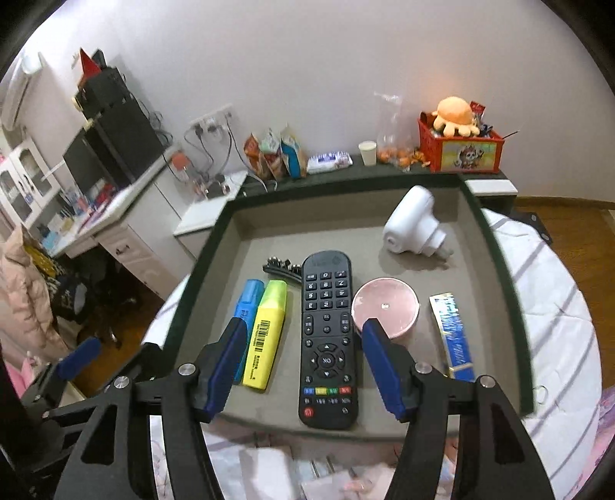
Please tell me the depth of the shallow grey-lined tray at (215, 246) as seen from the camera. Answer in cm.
Looks like 26.0 cm.
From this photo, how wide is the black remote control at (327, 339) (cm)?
About 4.3 cm.
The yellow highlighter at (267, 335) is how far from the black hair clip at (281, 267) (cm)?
Straight line: 7.4 cm.
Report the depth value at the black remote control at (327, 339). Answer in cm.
The black remote control at (327, 339) sits about 17.9 cm away.
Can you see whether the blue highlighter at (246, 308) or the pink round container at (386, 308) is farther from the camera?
Farther: the blue highlighter
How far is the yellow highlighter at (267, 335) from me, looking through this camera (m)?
About 0.200 m from the camera.
